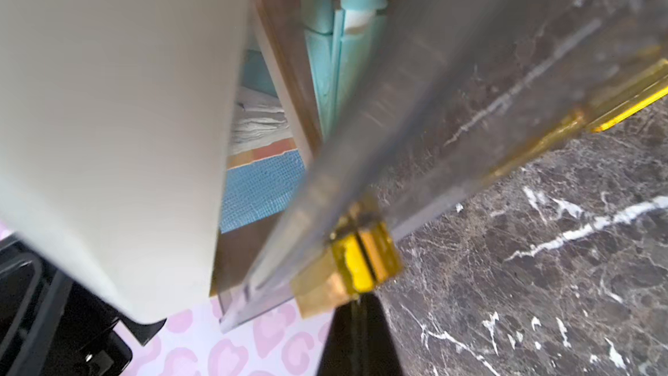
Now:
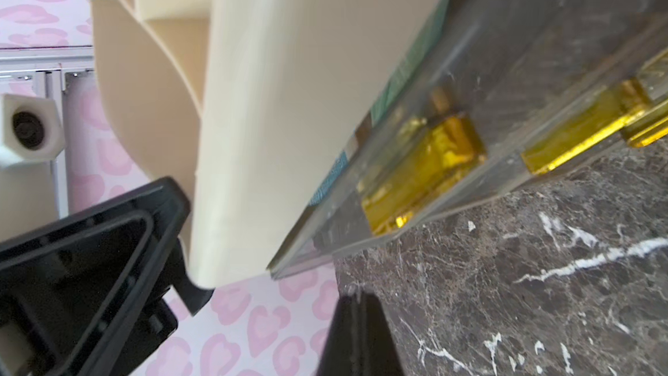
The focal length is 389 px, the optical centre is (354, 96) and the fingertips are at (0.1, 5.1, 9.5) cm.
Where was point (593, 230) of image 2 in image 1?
[578, 200]
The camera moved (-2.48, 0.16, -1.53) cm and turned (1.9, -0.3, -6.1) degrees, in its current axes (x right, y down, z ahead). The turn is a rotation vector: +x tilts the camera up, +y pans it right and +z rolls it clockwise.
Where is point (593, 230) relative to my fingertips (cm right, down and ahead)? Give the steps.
In image 1: (578, 200)
Lens distortion: small
Corrected for the turn = (578, 200) rotated by (-1.9, 0.3, 6.1) degrees = (570, 238)
Shift in x = 570 − 593 = -23 px
Pixels from centre = 570 − 354 = 216 px
Depth = (focal length × move right − pixels from centre × move ahead) / shift = (389 × (-2.48) − 216 × (-1.53)) / (-23) = (-964.72 − (-330.48)) / (-23) = -634.24 / (-23) = 27.6 cm
Right of the camera ≈ 17.0 cm
Down from the camera ≈ 8.8 cm
From the fingertips = (right, down, depth) − fingertips = (17.0, 8.8, 27.6) − (0.1, 5.1, 9.5) = (16.9, 3.7, 18.1) cm
Is that point where the fingertips would close? no
